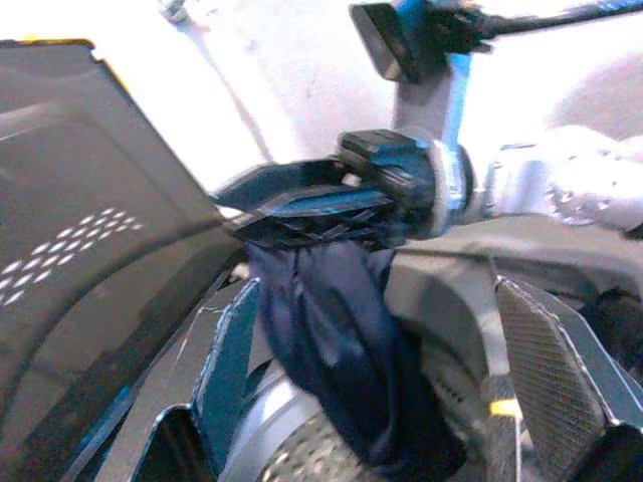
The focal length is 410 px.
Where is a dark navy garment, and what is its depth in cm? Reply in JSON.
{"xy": [342, 351], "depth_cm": 40.2}
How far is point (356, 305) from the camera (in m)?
0.394
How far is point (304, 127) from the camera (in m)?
0.751
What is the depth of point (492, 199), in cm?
23.7
